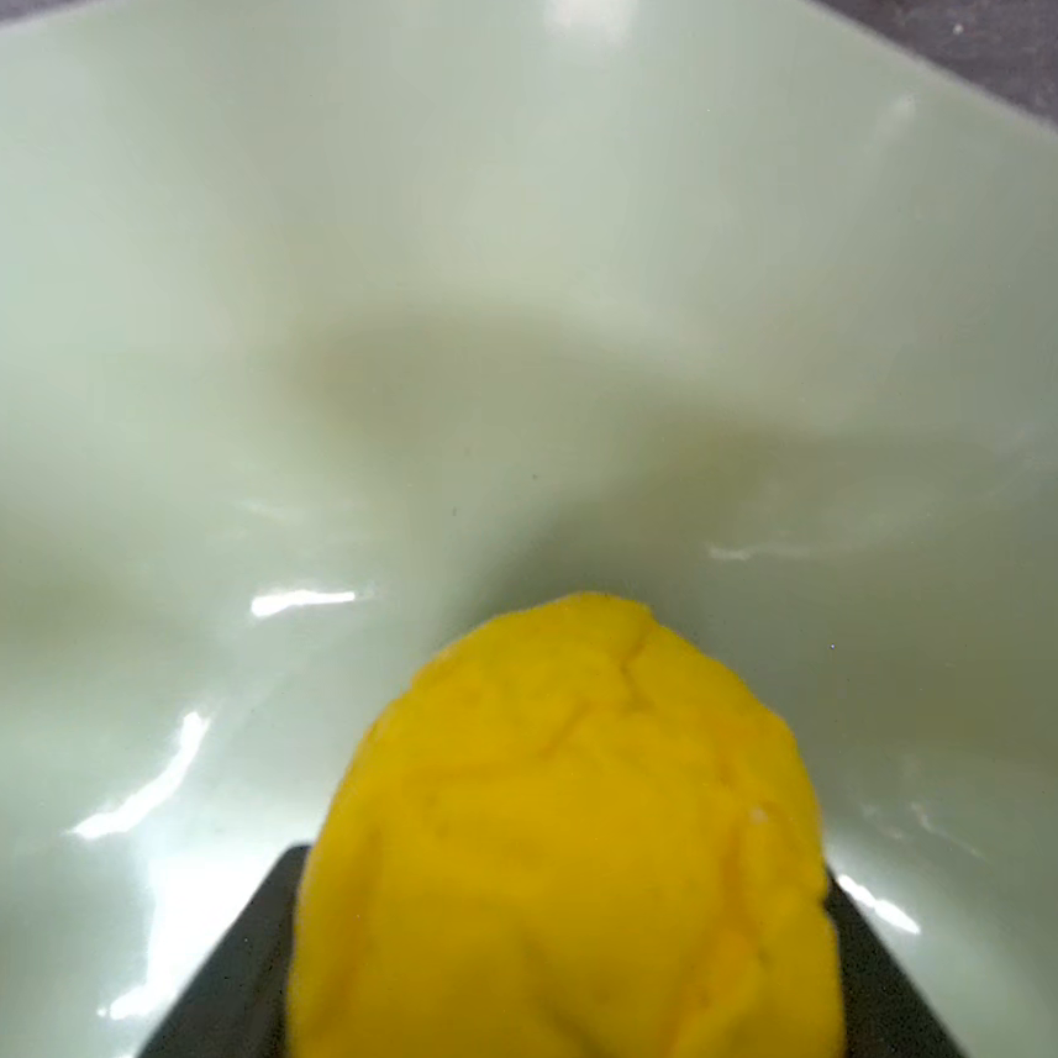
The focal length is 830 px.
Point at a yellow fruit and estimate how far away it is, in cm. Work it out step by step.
Position in the image: (570, 864)
Opposite edges: (304, 873), (826, 873)
Size in pixels = 826 − 304 = 522 px
Physical size ≈ 4.4 cm
Distance from the camera = focal length × physical size ÷ size in pixels = 830 × 4.4 ÷ 522 = 7.0 cm
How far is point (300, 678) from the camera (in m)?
0.12
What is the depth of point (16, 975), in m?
0.11
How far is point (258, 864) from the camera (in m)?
0.12
